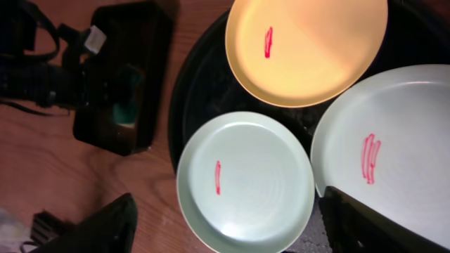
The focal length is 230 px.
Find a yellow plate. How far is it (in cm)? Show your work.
Location: (304, 43)
Endpoints: (226, 53), (376, 53)
Apparent size = 376 − 226 = 150 px
Real size ≈ 17.6 cm
Distance from the camera = focal length × real size ÷ apparent size = 230 × 17.6 ÷ 150 = 27.0 cm
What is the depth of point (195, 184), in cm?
34.7
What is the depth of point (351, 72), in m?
0.252
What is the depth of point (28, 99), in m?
0.295
